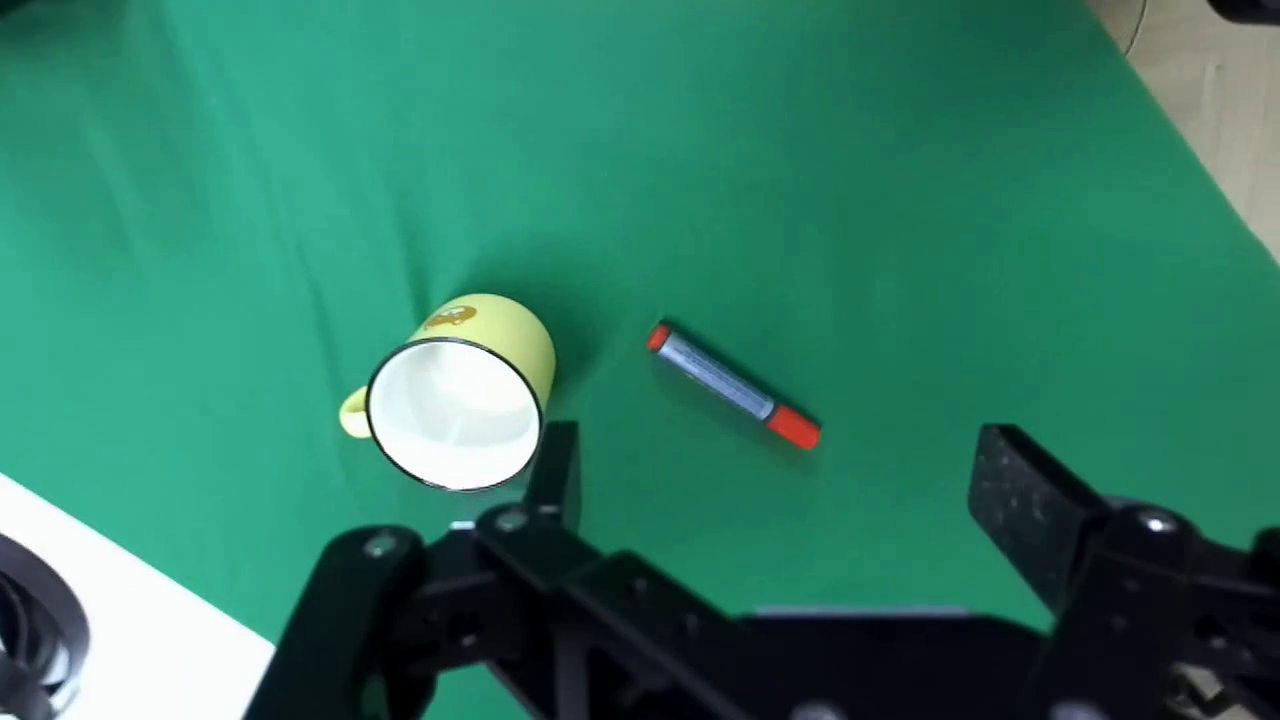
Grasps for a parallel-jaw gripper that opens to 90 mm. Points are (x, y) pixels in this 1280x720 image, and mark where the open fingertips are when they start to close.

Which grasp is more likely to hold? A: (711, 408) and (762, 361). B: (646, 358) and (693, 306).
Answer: A

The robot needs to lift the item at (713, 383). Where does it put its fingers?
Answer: [[717, 405], [754, 363]]

